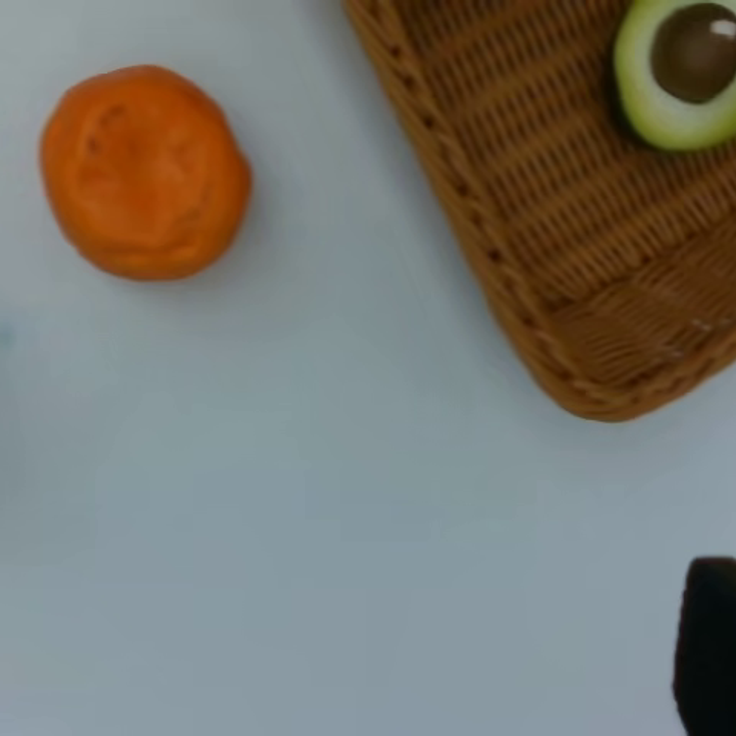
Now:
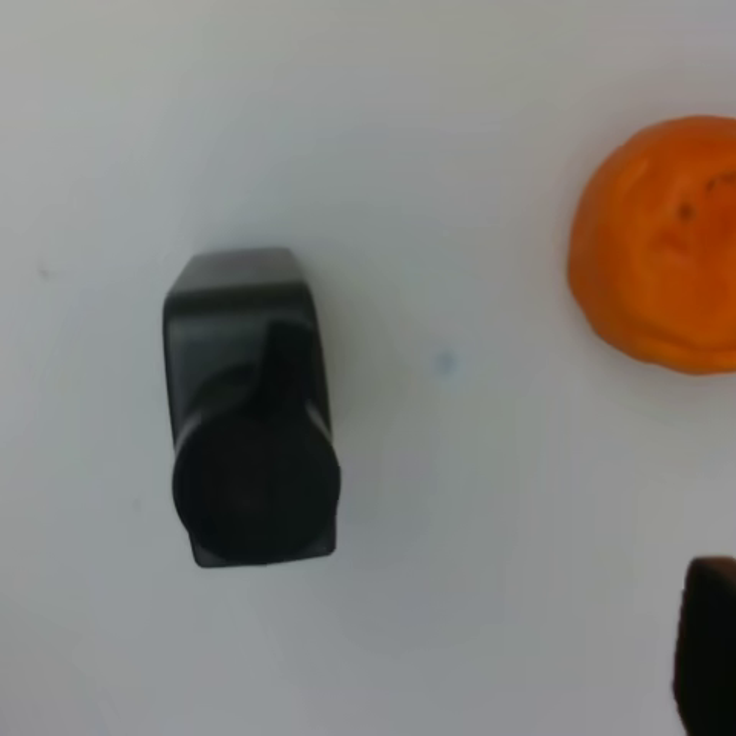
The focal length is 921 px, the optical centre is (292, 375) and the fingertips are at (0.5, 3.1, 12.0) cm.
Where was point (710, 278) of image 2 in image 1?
[135, 192]
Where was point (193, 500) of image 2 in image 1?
out of view
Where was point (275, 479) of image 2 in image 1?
out of view
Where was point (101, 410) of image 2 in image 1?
out of view
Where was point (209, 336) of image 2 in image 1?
out of view
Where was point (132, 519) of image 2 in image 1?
out of view
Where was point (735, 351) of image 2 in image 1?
[186, 246]
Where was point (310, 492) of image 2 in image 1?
out of view
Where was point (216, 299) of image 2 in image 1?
out of view
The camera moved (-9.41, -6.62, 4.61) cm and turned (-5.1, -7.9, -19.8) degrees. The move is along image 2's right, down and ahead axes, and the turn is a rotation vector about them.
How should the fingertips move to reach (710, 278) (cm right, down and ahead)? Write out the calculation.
Match in image 1: (135, 192)
Lens distortion: small
Without the rotation = (135, 192) rotated by (5.1, 7.9, 19.8) degrees = (345, 87)
Shift in x = 345 - 710 = -365 px
Pixels from centre = 345 - 292 = 53 px
Depth = (focal length · move right - pixels from centre · move ahead) / shift = (921 · (-9.41) - 53 · 4.61) / (-365) = (-8666.61 - 244.33) / (-365) = -8910.94 / (-365) = 24.4 cm
Right of the camera ≈ 10.9 cm
Down from the camera ≈ -2.6 cm
From the fingertips = (right, down, depth) - fingertips = (10.9, -2.6, 24.4) - (0.5, 3.1, 12.0) = (10.4, -5.7, 12.4) cm
Between the fingers? no
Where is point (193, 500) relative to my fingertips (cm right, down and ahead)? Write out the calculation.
Match in image 1: out of view, so can't triangulate
Estimated depth ≈ 17.6 cm
Right of the camera = (x - centre x) · depth / focal length = (193 - 292) · 17.6 / 921 = -1.9 cm
Down from the camera = (y - centre y) · depth / focal length = (500 - 375) · 17.6 / 921 = 2.4 cm
From the fingertips = (right, down, depth) - fingertips = (-1.9, 2.4, 17.6) - (0.5, 3.1, 12.0) = (-2.4, -0.7, 5.6) cm
Between the fingers? no
